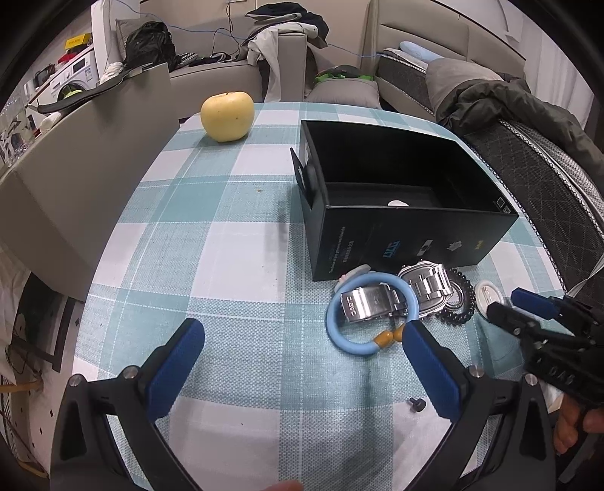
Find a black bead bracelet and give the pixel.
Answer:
[463,302]

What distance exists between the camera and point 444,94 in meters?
0.557

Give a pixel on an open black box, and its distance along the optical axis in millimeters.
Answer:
[407, 212], 119 millimeters

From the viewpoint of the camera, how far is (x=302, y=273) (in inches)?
6.80

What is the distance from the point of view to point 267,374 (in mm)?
130

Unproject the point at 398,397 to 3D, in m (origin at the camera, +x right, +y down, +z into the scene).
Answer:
(0.063, 0.091, 0.121)

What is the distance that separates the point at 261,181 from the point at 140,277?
154 millimetres

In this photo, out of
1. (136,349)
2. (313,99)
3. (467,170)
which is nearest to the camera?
(136,349)

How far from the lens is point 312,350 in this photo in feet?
0.461

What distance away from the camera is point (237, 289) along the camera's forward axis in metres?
0.162

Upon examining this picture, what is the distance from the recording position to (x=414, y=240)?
0.461ft

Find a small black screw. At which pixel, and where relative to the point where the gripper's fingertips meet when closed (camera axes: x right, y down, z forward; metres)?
(416, 404), offset (0.074, 0.060, -0.017)

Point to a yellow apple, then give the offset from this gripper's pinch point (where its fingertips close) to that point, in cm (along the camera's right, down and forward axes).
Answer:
[227,115], offset (-9.2, -21.2, 11.0)

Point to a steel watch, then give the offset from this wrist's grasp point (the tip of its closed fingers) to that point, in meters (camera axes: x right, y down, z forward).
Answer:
[427,289], offset (0.088, -0.013, 0.015)

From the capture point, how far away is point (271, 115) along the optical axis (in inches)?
13.80

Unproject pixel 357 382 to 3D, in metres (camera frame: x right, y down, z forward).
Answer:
(0.035, 0.078, 0.128)

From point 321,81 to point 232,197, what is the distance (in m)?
1.521

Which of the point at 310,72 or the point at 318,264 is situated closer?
the point at 318,264

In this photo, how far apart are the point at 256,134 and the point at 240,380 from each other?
0.312 metres

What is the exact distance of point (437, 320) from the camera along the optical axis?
0.153 meters

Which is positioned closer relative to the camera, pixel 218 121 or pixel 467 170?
pixel 467 170

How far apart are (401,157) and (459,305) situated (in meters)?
0.156

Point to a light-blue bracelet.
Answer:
[339, 336]
